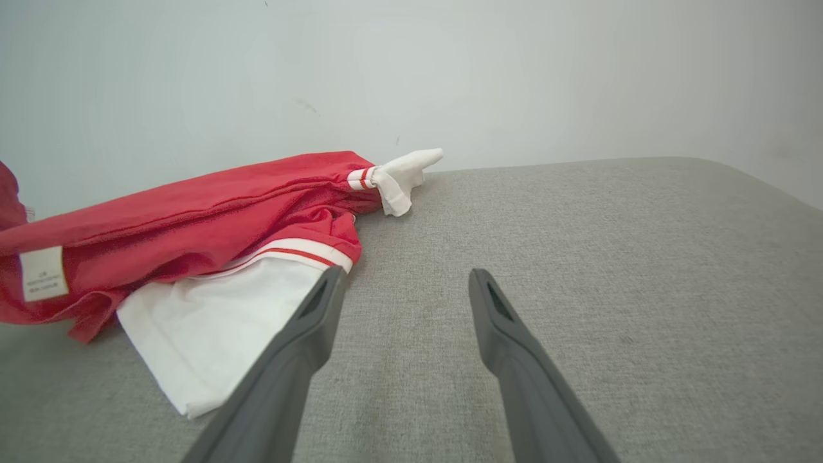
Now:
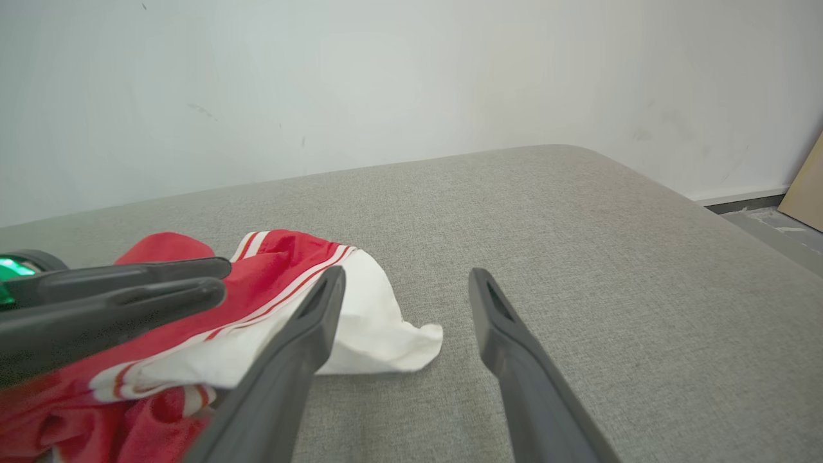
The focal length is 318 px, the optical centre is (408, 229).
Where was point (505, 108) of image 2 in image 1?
[619, 112]
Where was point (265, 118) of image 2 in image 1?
[364, 114]
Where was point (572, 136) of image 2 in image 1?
[696, 147]
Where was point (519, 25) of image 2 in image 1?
[648, 19]
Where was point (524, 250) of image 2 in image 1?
[687, 284]
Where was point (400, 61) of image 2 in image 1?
[507, 58]
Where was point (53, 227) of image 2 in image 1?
hidden
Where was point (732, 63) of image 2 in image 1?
out of view
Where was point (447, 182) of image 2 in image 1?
[569, 192]
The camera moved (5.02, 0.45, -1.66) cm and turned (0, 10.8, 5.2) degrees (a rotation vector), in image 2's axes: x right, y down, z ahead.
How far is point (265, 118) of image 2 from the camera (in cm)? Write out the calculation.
Match in image 1: (364, 114)
Lens distortion: small
Without the rotation = (364, 114) rotated by (0, -10.8, -5.2) degrees = (290, 116)
Parallax in x = 290 − 265 = 25 px
Pixels from centre = 290 − 408 = -118 px
Depth = (focal length × move right − pixels from centre × move ahead) ÷ parallax = (318 × 5.02 − (-118) × (-1.66)) ÷ 25 = (1596.36 − 195.88) ÷ 25 = 1400.48 ÷ 25 = 56.0 cm
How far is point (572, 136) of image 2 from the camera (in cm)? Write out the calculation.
Match in image 1: (696, 147)
Lens distortion: too large to triangulate
Depth by eye ≈ 66.2 cm
